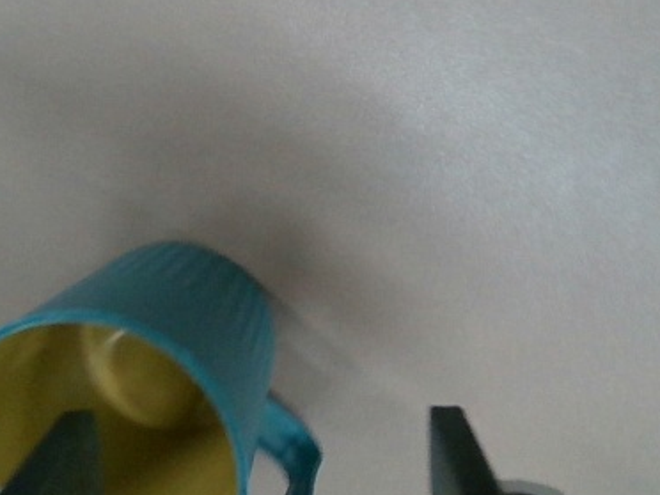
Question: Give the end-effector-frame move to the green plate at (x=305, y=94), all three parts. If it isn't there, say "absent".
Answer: absent

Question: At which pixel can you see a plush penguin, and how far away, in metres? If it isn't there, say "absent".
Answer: absent

